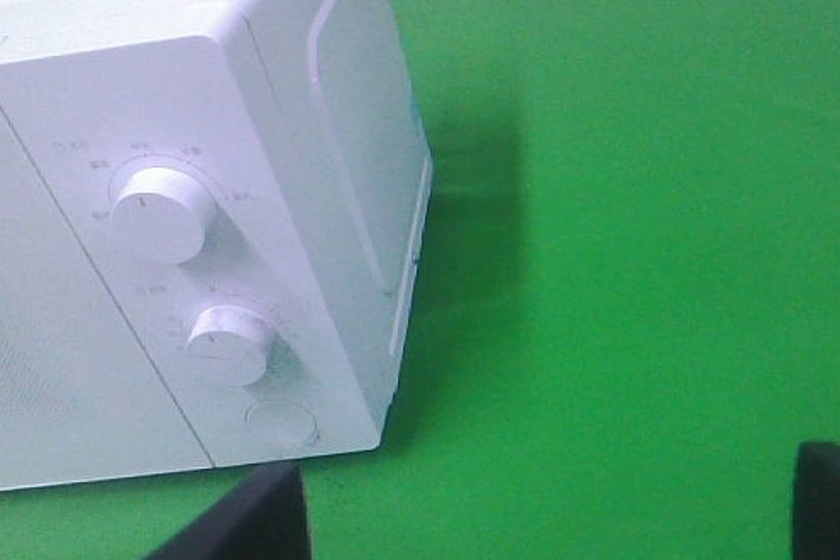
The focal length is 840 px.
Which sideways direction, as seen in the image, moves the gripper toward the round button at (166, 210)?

Left

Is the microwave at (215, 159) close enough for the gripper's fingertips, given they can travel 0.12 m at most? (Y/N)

N

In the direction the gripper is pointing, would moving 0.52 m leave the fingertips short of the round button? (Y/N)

N

